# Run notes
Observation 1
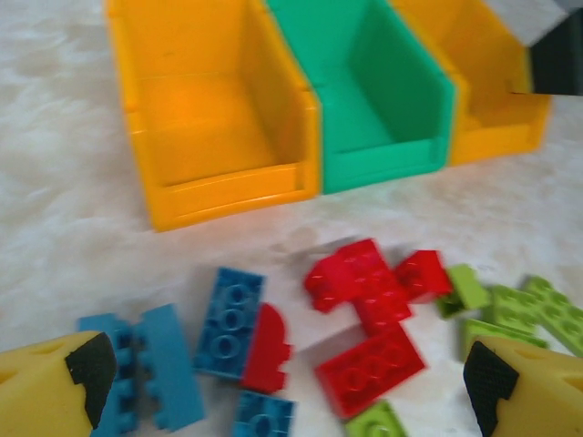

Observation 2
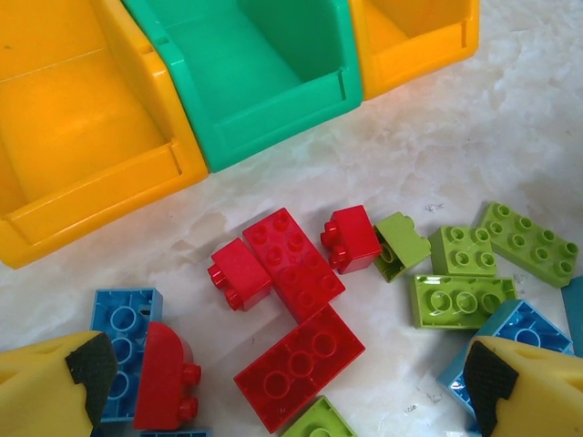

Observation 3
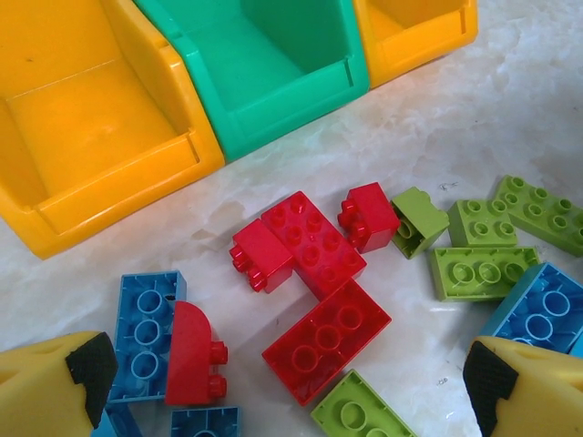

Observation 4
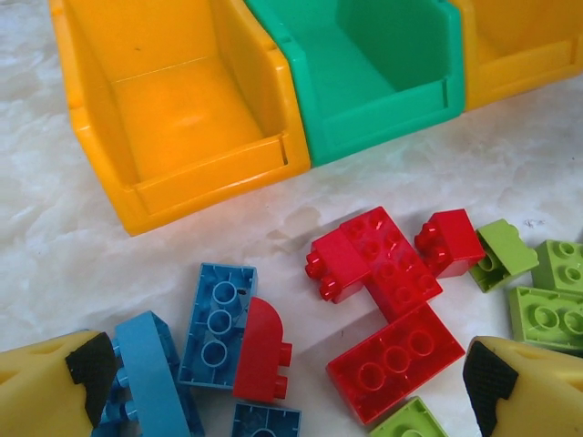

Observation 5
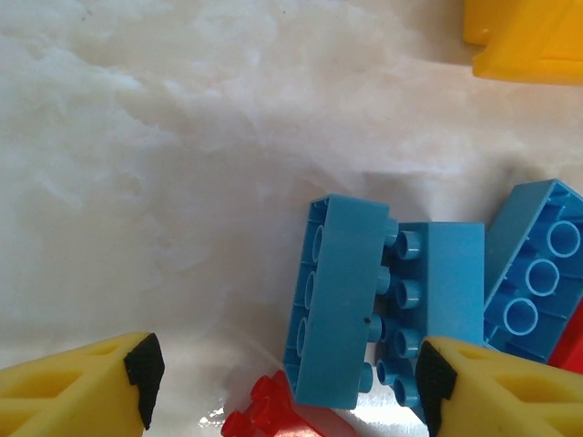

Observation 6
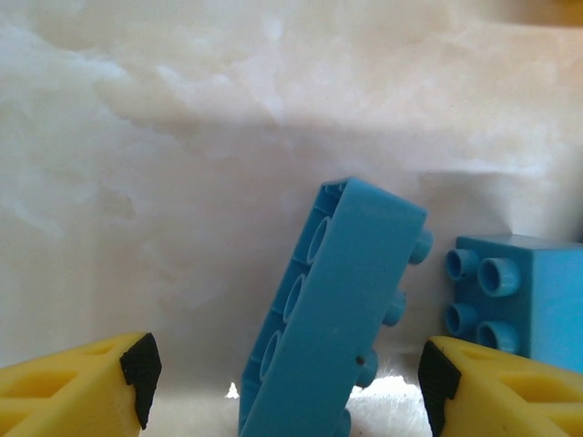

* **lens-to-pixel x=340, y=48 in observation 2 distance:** 236 mm
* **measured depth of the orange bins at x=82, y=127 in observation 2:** 261 mm
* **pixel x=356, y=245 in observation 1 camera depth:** 262 mm
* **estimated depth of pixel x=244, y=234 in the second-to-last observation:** 135 mm
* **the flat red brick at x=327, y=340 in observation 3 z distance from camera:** 187 mm
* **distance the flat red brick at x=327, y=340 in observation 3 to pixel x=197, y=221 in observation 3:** 114 mm
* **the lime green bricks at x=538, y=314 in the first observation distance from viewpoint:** 278 mm
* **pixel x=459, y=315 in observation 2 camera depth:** 216 mm
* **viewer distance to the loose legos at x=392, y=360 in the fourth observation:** 183 mm
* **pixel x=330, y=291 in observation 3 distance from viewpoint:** 199 mm
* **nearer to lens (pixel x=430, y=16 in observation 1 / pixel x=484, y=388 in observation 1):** pixel x=484, y=388 in observation 1
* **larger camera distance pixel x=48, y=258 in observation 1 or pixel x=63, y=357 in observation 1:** pixel x=48, y=258 in observation 1
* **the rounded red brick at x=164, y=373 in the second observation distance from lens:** 169 mm
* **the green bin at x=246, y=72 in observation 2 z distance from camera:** 294 mm
